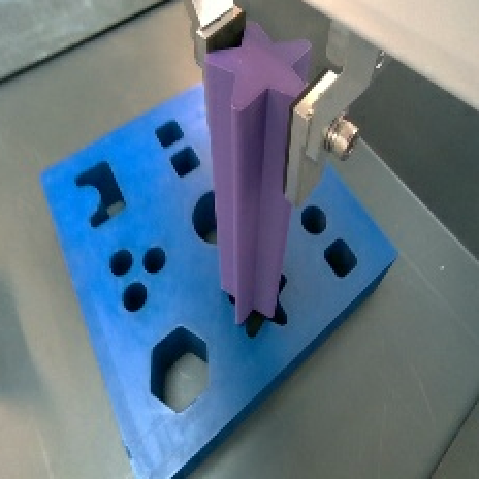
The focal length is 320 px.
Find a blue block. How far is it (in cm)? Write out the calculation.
Position in the image: (131, 209)
Endpoints: (72, 156), (285, 375)
Apparent size = √((285 − 72)² + (375 − 156)²) = 305 px
Real size ≈ 23.8 cm
Distance = focal length × real size ÷ apparent size = 320 × 23.8 ÷ 305 = 25.0 cm
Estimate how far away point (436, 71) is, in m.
0.073
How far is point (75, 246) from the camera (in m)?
0.260
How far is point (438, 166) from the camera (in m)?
0.320
